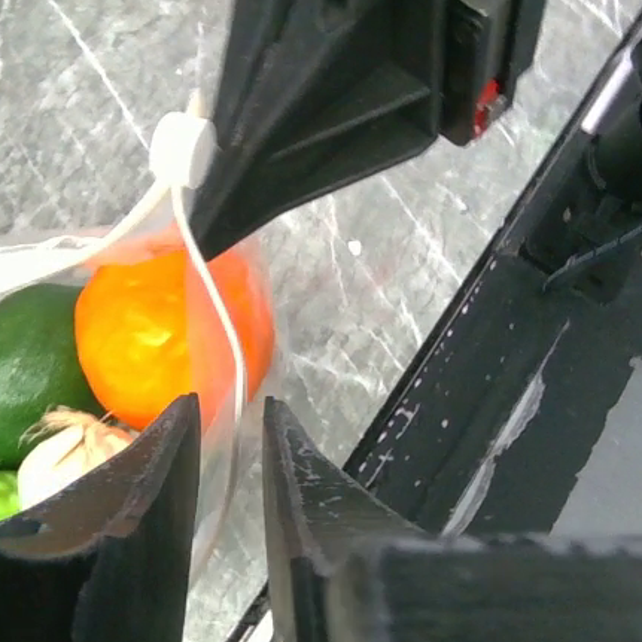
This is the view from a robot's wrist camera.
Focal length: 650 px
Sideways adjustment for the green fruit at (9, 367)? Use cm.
For the green fruit at (9, 367): 9.0 cm to the left.

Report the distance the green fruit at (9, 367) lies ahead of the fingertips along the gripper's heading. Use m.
Something like 0.063 m.

